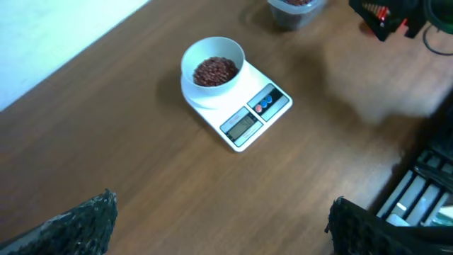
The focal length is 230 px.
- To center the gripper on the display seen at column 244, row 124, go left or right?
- Right
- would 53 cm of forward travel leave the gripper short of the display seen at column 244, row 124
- Nope
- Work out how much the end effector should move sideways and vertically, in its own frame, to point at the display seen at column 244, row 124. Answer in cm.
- 3.3 cm to the right / 11.6 cm down
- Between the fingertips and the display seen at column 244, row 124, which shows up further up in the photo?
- The display seen at column 244, row 124
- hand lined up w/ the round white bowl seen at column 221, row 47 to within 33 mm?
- Yep
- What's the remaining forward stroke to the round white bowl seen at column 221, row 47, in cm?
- 41.5 cm
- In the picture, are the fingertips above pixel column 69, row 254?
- Yep
